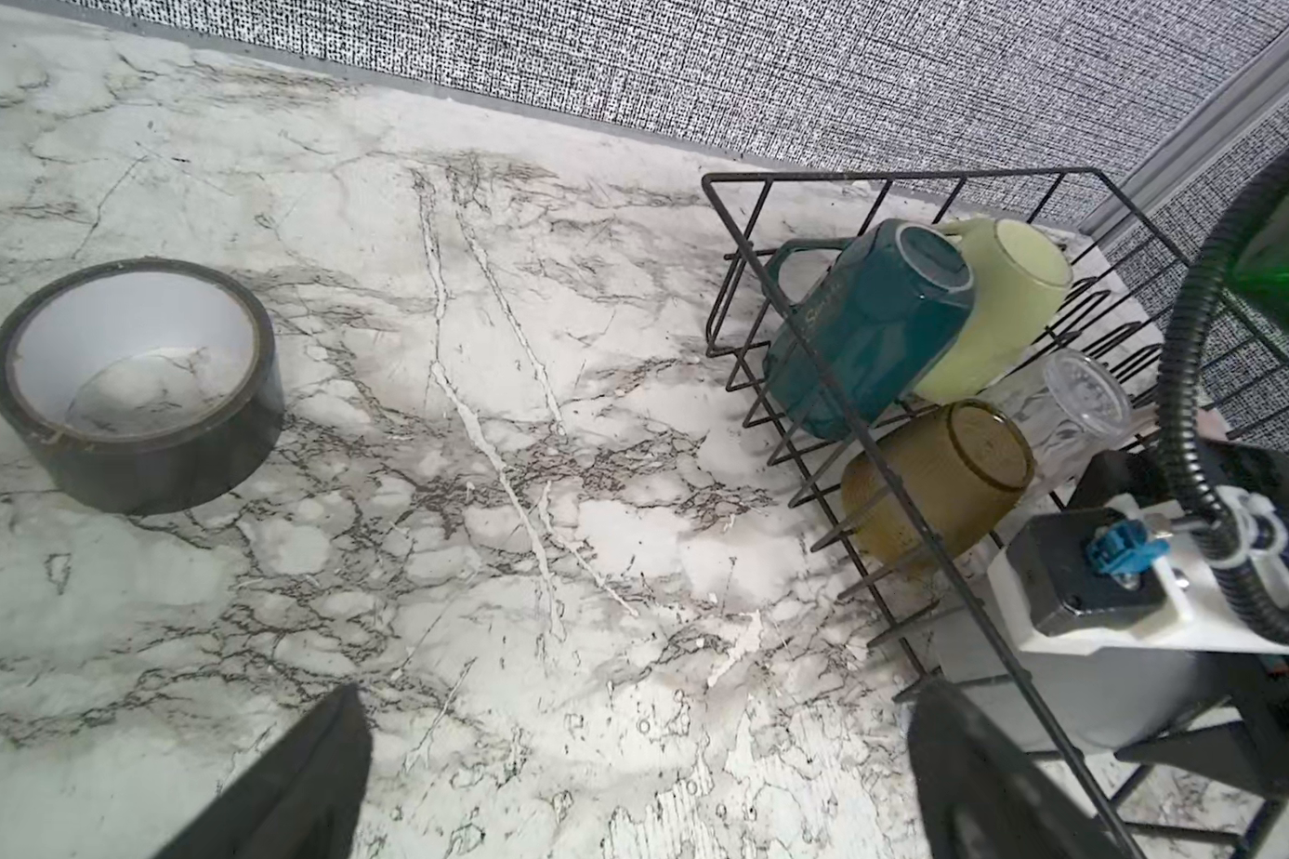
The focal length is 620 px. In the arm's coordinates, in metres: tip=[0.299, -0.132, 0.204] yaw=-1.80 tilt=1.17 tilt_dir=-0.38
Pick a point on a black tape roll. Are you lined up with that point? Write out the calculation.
Black tape roll: at (135, 374)
Where the gripper would land if it went straight down: (456, 834)
Gap right in the image ≈ -0.177 m
Gap up in the image ≈ 0.164 m
Image right, in the arm's axes = (cos(yaw), sin(yaw)) = (cos(-1.80), sin(-1.80)) = (-0.227, -0.974)
Image up, in the arm's axes = (-sin(yaw), cos(yaw)) = (0.974, -0.227)
Move = gap right · image right + gap up · image up = -0.177 · (-0.227, -0.974) + 0.164 · (0.974, -0.227) = (0.200, 0.135) m
Goal = tip + move = (0.299, -0.132) + (0.200, 0.135) = (0.499, 0.003) m
Length of the move = √(0.200² + 0.135²) = 0.241 m
Lined up (within 0.02 m)? 0.241 ≥ 0.02, so no
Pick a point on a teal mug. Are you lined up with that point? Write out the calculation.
Teal mug: at (884, 311)
Where the gripper would land if it went straight down: (456, 834)
Gap right in the image ≈ 0.169 m
Gap up in the image ≈ 0.203 m
Image right, in the arm's axes = (cos(yaw), sin(yaw)) = (cos(-1.80), sin(-1.80)) = (-0.227, -0.974)
Image up, in the arm's axes = (-sin(yaw), cos(yaw)) = (0.974, -0.227)
Move = gap right · image right + gap up · image up = 0.169 · (-0.227, -0.974) + 0.203 · (0.974, -0.227) = (0.159, -0.211) m
Goal = tip + move = (0.299, -0.132) + (0.159, -0.211) = (0.458, -0.343) m
Length of the move = √(0.159² + (-0.211)²) = 0.264 m
Lined up (within 0.02 m)? 0.264 ≥ 0.02, so no
